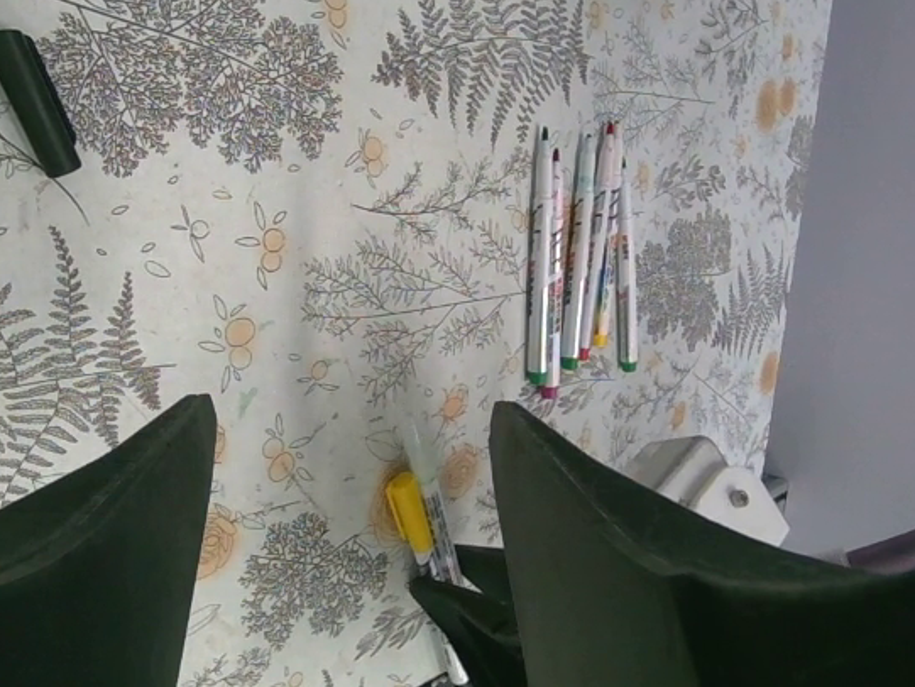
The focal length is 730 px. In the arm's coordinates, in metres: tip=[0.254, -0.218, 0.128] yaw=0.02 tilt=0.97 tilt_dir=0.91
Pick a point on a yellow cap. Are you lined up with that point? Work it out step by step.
Yellow cap: pixel (406, 496)
Where the gripper would land if lowered straight down: (110, 331)
Offset right in the picture: about 0.133 m
Offset up in the picture: about -0.094 m
Picture right, in the arm's axes = (cos(yaw), sin(yaw)) = (cos(0.02), sin(0.02)) = (1.000, 0.020)
Picture up, in the arm's axes = (-sin(yaw), cos(yaw)) = (-0.020, 1.000)
Move = offset right * picture right + offset up * picture up = 0.133 * (1.000, 0.020) + (-0.094) * (-0.020, 1.000) = (0.135, -0.091) m
New position = tip + move = (0.254, -0.218) + (0.135, -0.091) = (0.389, -0.309) m
Length of the move = sqrt(0.135^2 + (-0.091)^2) = 0.163 m
Lined up (within 0.02 m)? 0.163 >= 0.02, so no
